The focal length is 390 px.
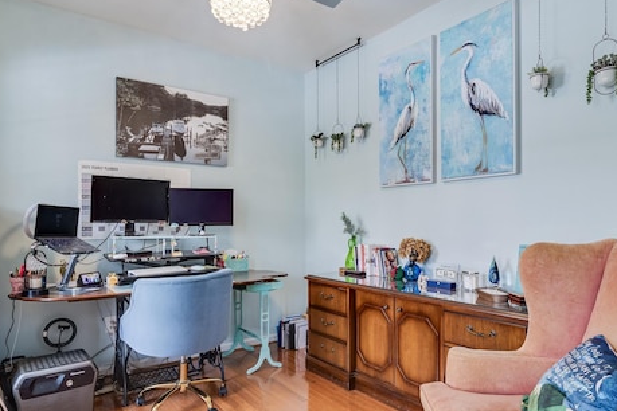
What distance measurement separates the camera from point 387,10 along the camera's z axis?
3.03 meters

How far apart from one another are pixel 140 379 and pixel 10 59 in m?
2.47

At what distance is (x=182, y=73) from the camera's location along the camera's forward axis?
3533 millimetres

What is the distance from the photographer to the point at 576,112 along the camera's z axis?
2.18 metres

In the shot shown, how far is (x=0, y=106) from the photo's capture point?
2762 mm

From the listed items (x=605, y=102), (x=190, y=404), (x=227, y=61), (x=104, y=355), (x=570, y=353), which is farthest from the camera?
(x=227, y=61)

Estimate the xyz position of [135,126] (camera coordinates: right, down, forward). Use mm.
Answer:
(-1425, -640, 3265)

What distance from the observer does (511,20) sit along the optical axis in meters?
2.45

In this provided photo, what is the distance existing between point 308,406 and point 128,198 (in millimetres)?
1968

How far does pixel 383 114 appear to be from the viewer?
3.31 metres

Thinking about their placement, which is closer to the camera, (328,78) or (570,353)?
(570,353)

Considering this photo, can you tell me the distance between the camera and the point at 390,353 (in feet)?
8.41

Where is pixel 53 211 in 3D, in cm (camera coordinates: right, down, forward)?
(-168, 4, 258)

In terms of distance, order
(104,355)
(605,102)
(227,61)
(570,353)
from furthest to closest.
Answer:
1. (227,61)
2. (104,355)
3. (605,102)
4. (570,353)

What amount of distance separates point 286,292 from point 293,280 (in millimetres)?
146

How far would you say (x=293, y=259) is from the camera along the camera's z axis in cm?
411

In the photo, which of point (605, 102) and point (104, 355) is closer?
point (605, 102)

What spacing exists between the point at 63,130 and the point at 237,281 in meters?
1.72

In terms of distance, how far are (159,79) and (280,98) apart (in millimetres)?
1214

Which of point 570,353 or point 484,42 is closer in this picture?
point 570,353

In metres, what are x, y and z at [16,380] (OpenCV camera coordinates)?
(-1.64, 0.99, 2.16)

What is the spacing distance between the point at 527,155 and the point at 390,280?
1.24 m

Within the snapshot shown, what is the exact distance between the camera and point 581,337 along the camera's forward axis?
1587 mm
